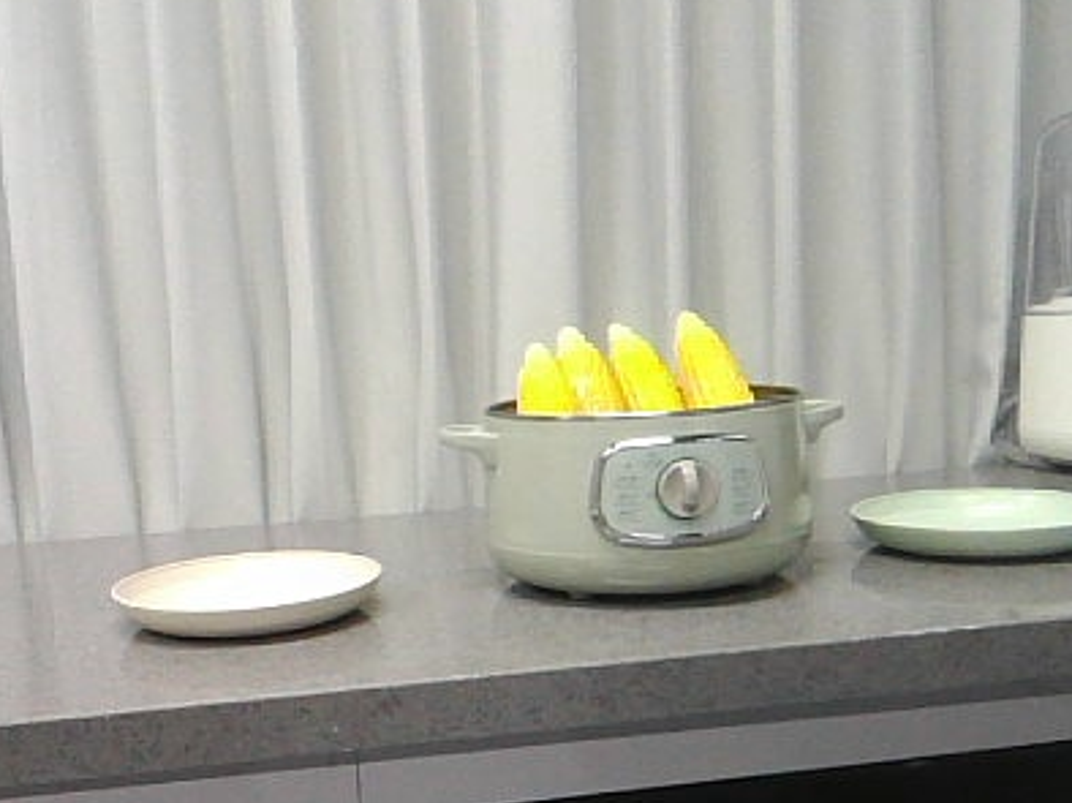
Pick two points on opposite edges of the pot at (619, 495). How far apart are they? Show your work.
Real size: about 22.6 cm
Edges: (487, 504), (807, 484)
Size in pixels = sqrt((807 - 487)^2 + (504 - 484)^2) = 321 px
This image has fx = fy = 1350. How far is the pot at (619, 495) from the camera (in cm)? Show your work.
Distance = focal length * real size / size in pixels = 1350 * 22.6 / 321 = 95.0 cm
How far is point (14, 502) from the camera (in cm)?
137.5
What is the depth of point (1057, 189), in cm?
138.9
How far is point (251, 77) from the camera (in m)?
1.312
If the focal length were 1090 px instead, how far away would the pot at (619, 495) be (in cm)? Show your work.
Distance = focal length * real size / size in pixels = 1090 * 22.6 / 321 = 76.7 cm
